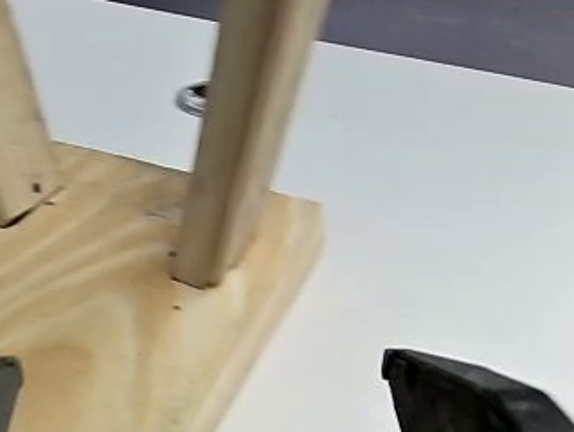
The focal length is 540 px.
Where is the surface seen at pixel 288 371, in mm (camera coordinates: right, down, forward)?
(1, 52, 178)

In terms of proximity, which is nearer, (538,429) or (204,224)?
(538,429)

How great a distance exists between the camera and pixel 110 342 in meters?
0.154

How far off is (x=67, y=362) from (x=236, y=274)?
0.061 metres

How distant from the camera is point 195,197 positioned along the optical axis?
0.161 m

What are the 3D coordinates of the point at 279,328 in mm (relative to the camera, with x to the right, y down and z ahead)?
(-2, 40, 193)

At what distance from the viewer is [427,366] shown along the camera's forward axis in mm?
87

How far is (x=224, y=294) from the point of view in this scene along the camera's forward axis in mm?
172

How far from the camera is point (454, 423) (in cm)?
7.7

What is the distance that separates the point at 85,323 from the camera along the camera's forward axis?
16.0 cm

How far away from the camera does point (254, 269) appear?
183 millimetres

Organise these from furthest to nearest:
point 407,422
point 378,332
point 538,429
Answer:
point 378,332 > point 407,422 > point 538,429

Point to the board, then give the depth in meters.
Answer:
[119,315], 0.162 meters

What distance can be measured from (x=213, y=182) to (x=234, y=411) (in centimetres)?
7.1

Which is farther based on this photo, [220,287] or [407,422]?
[220,287]

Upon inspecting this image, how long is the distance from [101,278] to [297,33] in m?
0.097

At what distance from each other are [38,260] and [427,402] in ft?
0.487

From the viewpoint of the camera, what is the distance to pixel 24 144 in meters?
0.199
